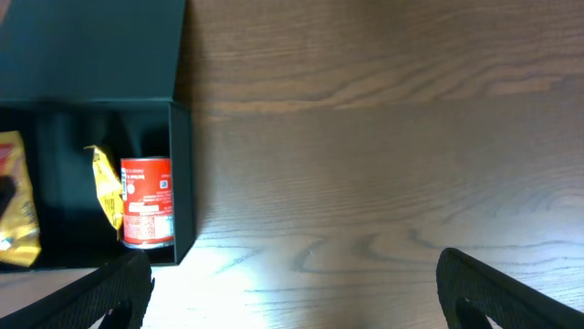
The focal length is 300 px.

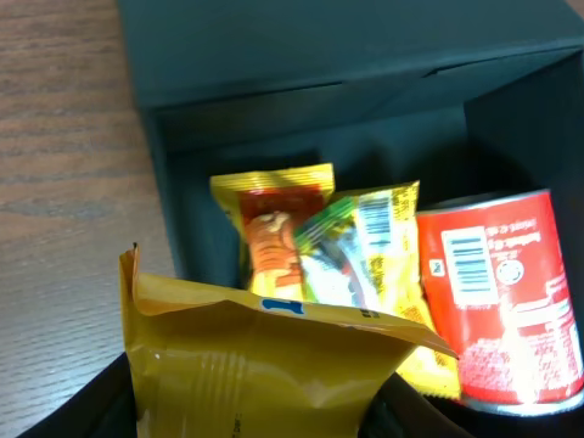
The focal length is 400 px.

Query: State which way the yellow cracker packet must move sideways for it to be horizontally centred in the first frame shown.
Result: Right
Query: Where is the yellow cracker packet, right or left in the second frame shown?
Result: Right
